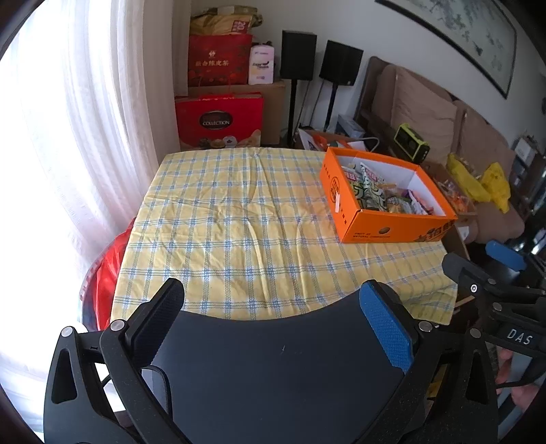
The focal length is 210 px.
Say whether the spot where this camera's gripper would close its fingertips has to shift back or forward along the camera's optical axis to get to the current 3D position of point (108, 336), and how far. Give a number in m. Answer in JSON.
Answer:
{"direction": "back", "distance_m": 0.078}

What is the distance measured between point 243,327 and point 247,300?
4.8 centimetres

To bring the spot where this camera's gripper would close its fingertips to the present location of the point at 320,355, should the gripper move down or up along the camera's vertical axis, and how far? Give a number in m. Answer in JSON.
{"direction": "down", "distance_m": 0.102}

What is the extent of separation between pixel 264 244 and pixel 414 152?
66.0 cm

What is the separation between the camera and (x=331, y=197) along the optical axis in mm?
358

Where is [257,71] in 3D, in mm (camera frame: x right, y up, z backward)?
(-53, 561, -653)

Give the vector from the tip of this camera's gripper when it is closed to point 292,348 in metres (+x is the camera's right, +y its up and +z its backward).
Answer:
(0.021, -0.094, -0.055)

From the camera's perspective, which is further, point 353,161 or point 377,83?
point 377,83

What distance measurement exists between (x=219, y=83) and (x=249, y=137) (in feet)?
0.801

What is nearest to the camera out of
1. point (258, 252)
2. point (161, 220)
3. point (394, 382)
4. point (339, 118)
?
point (394, 382)

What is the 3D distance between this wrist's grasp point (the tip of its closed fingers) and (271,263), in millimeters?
156

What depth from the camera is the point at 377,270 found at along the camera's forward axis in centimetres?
29.1

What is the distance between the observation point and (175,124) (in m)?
0.531

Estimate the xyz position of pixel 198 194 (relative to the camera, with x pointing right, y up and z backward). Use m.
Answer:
(-0.133, 0.049, -0.369)

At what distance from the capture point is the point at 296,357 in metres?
0.179

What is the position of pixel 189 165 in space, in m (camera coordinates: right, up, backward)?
(-0.180, 0.123, -0.431)

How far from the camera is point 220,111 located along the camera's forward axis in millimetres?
627

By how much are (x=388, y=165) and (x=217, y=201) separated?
37.4 centimetres

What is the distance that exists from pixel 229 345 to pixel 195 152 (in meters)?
0.427

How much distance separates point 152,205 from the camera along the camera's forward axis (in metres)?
0.346

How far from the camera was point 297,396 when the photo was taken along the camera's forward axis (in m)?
0.152

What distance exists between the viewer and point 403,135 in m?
0.638

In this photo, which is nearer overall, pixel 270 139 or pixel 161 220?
pixel 161 220

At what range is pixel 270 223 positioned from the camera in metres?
0.336

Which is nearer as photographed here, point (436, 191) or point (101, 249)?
point (436, 191)

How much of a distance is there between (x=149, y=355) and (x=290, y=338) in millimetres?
161

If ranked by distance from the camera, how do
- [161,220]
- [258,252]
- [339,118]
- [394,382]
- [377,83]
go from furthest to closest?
[339,118]
[377,83]
[161,220]
[258,252]
[394,382]
